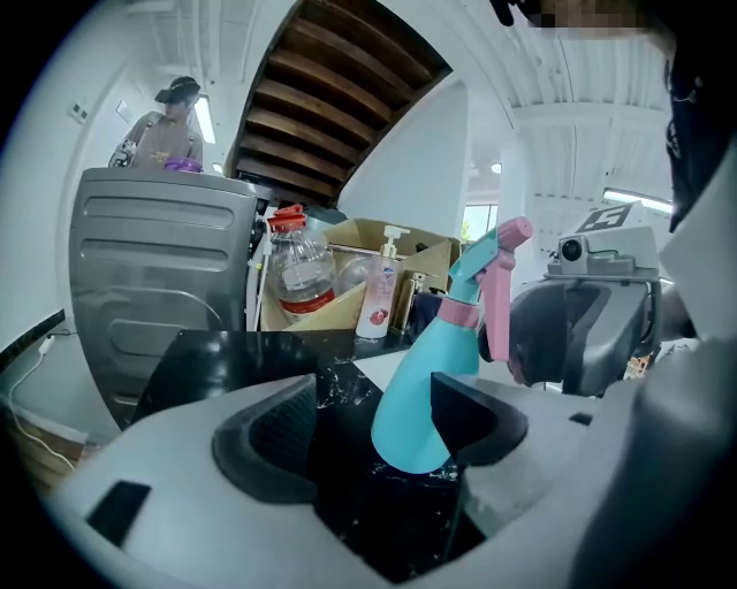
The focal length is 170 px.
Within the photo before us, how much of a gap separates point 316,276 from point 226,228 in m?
0.294

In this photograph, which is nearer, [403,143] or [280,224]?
[280,224]

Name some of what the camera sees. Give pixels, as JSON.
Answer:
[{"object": "bottle", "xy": [420, 381]}]

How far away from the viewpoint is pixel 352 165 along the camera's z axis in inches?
61.60

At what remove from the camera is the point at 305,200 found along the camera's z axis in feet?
6.071

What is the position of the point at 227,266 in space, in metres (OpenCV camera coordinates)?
(-0.315, -0.059, 0.317)

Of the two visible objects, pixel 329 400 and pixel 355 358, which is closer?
pixel 329 400

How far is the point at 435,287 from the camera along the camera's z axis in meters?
0.543

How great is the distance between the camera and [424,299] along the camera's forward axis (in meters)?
0.402

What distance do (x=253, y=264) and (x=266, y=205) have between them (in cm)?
14.5

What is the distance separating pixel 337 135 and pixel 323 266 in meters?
1.577

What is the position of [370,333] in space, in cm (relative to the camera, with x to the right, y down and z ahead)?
(-0.1, 8.9, 37.7)

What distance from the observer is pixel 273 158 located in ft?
4.236

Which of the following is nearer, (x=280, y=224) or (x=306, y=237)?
(x=280, y=224)

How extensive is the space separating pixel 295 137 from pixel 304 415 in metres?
1.904

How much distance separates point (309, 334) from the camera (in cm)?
33.6

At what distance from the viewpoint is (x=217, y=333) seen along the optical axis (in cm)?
23.8

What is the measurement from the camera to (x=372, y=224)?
0.781 m
